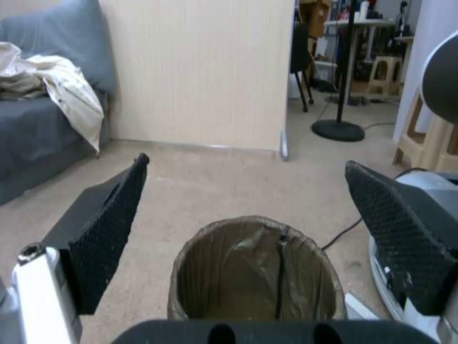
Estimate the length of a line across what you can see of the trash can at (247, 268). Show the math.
Real size: about 23.9 cm
Edges: (173, 268), (333, 268)
Apparent size = 333 - 173 = 160 px
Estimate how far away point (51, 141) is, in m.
1.07
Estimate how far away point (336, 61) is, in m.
3.06
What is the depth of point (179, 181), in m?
1.13
